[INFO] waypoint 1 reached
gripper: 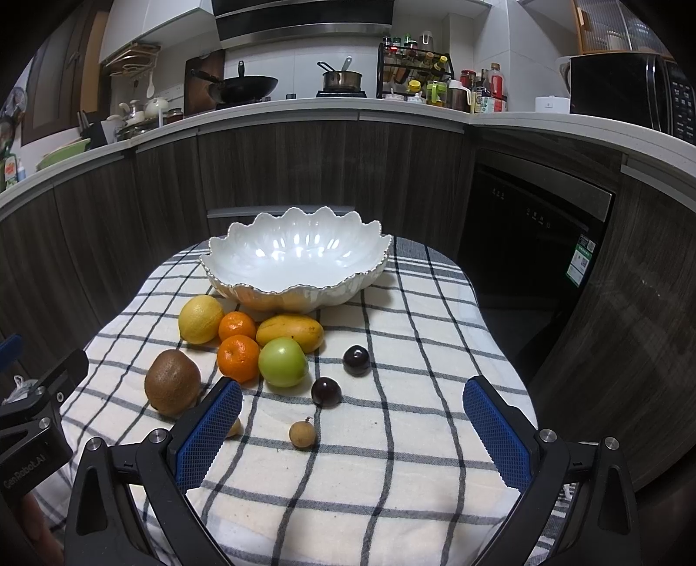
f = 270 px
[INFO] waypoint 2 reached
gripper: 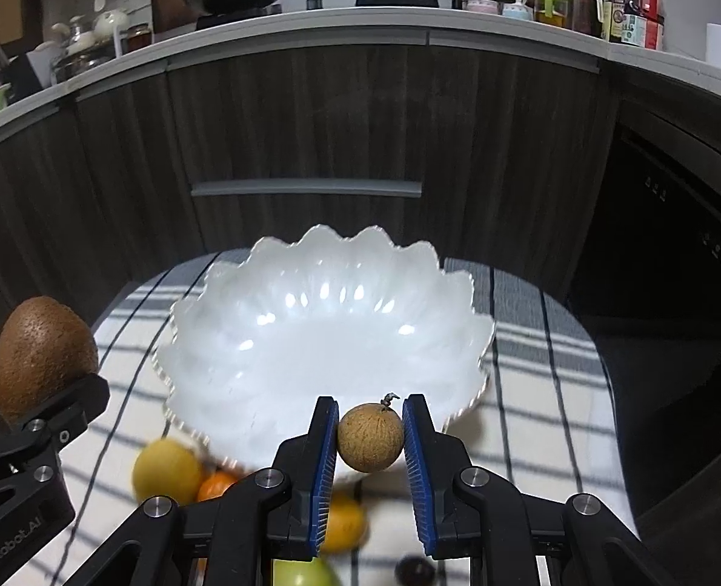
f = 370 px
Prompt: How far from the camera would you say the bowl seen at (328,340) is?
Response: approx. 14.6 inches

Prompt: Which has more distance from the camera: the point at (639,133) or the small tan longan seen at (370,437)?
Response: the point at (639,133)

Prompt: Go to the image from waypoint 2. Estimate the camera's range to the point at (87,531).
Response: approx. 7.9 inches

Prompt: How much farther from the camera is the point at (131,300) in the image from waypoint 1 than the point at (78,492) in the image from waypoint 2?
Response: 26.5 inches

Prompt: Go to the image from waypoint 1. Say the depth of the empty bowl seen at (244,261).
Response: approx. 16.9 inches

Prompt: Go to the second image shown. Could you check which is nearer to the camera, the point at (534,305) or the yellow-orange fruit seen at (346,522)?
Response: the yellow-orange fruit seen at (346,522)

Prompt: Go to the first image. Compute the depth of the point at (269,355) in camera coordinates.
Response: approx. 9.2 inches

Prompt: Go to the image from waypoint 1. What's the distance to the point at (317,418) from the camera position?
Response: approx. 8.8 inches

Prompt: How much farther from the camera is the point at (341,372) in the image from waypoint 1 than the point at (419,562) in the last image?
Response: 3.2 inches

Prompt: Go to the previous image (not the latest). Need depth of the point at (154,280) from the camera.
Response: approx. 16.0 inches

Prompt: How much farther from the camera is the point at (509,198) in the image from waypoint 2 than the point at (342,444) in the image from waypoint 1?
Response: 22.7 inches

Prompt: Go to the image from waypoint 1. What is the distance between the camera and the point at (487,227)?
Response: approx. 28.0 inches

